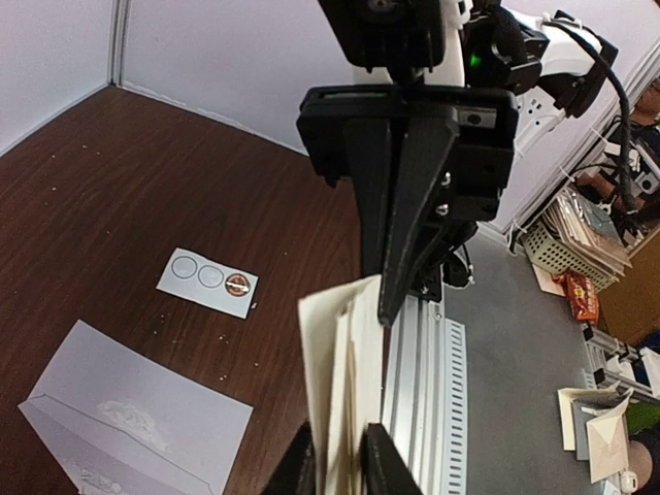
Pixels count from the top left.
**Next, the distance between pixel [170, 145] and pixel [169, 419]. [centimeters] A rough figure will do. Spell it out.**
Forty-five centimetres.

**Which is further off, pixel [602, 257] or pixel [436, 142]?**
Pixel [602, 257].

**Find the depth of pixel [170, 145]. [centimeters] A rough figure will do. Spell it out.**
Fifty-four centimetres.

